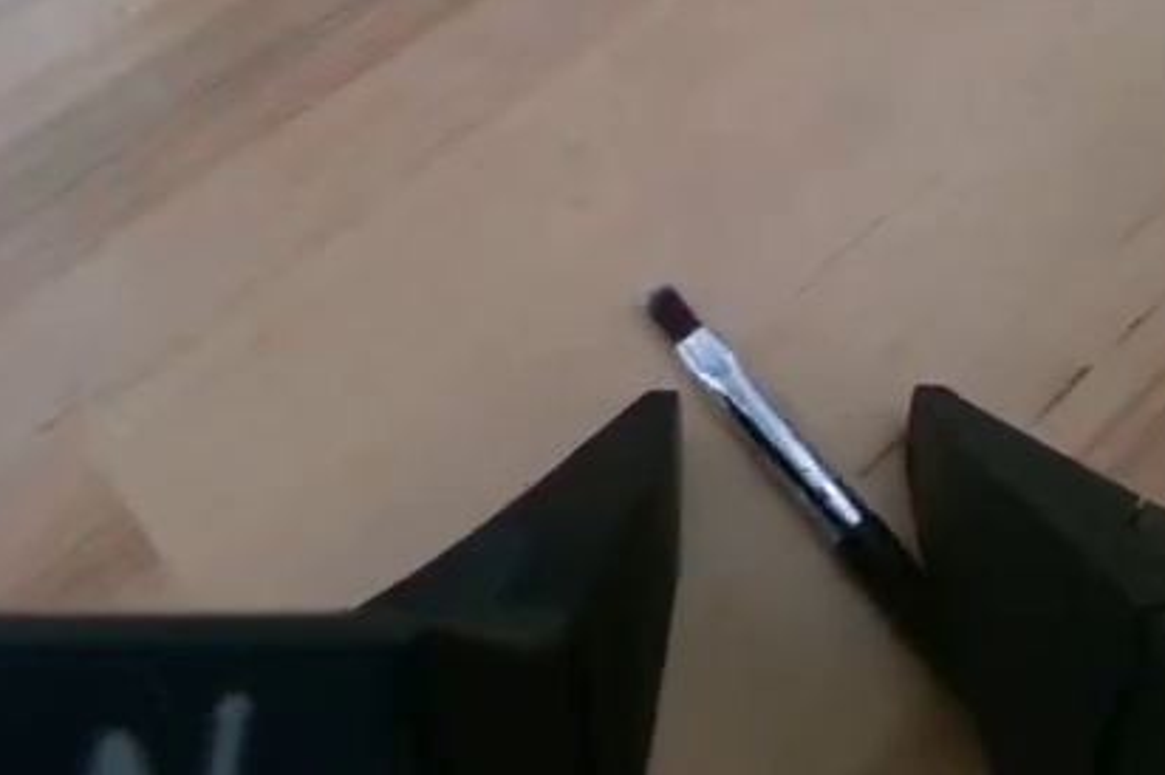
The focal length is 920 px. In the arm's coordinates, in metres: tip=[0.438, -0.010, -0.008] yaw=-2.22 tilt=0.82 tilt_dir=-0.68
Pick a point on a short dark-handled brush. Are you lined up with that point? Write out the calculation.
Short dark-handled brush: pixel (776, 442)
Going straight down, the gripper lands at: (801, 439)
Error right in the image ≈ -0.003 m
Error up in the image ≈ -0.002 m
Image right, in the arm's axes = (cos(yaw), sin(yaw)) = (cos(-2.22), sin(-2.22)) = (-0.605, -0.797)
Image up, in the arm's axes = (-sin(yaw), cos(yaw)) = (0.797, -0.605)
Move = error right * image right + error up * image up = -0.003 * (-0.605, -0.797) + (-0.002) * (0.797, -0.605) = (0.000, 0.004) m
Target = tip + move = (0.438, -0.010) + (0.000, 0.004) = (0.438, -0.006) m
Distance to move = sqrt(0.000^2 + 0.004^2) = 0.004 m
Lined up (within 0.02 m)? 0.004 < 0.02, so yes
